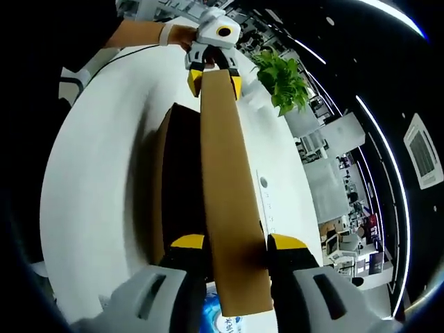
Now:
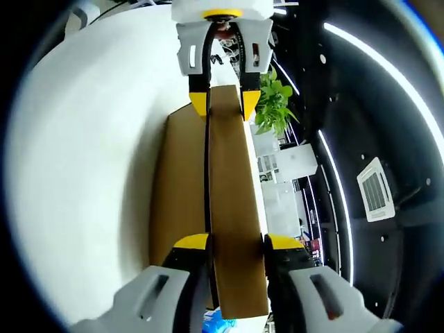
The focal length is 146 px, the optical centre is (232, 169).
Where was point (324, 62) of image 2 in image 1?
[333, 24]
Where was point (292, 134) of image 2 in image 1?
[333, 105]
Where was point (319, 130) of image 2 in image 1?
[356, 95]
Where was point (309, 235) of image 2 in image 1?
[369, 210]
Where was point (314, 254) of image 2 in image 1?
[372, 231]
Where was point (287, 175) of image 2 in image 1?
[338, 149]
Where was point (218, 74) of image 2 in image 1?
hidden
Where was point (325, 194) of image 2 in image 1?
[378, 163]
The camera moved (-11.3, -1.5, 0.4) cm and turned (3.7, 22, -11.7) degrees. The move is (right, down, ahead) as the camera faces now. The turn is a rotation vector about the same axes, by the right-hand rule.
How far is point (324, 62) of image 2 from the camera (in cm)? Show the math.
Match in image 1: (333, 24)
Lens distortion: too large to triangulate
Depth by eye ≈ 212.7 cm
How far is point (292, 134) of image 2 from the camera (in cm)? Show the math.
Match in image 1: (333, 105)
Lens distortion: too large to triangulate
Depth by eye ≈ 514.2 cm
